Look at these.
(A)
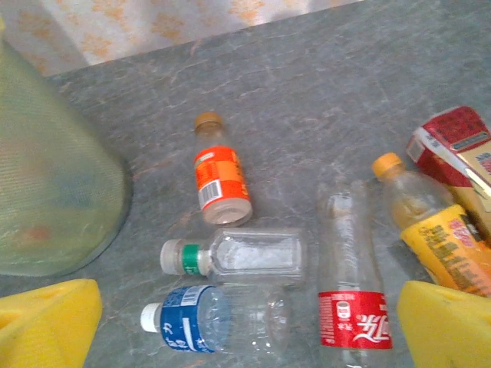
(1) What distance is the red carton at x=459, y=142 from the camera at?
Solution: Around 292 millimeters
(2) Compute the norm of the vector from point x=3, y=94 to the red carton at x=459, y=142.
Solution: Around 411 millimeters
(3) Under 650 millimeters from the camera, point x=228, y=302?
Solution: Yes
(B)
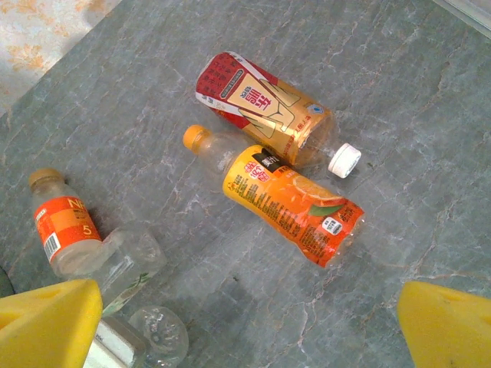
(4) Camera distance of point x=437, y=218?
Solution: Around 276 millimeters
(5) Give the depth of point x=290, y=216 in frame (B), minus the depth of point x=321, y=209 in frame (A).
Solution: -93 millimeters
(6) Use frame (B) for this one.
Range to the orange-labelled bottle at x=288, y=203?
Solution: Around 262 millimeters
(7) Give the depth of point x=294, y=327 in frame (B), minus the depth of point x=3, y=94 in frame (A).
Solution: 51 millimeters
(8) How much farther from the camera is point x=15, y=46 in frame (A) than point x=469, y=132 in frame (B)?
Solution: 258 millimeters
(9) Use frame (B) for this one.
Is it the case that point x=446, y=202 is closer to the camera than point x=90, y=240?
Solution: Yes
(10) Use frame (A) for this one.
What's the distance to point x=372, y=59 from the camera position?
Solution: Around 439 millimeters
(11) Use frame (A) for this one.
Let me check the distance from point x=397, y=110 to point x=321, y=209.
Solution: Around 174 millimeters
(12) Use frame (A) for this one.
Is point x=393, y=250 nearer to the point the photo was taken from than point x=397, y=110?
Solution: Yes
